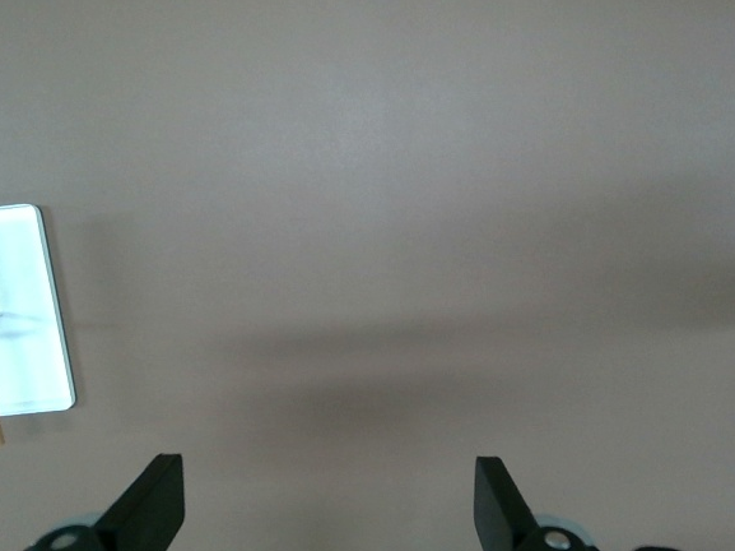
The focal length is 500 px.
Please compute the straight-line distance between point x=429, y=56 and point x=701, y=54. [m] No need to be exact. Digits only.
0.29
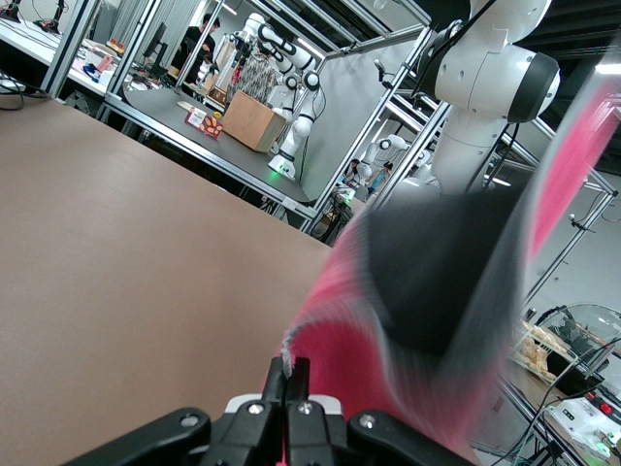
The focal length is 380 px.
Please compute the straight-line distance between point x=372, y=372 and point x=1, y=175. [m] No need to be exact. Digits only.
0.77
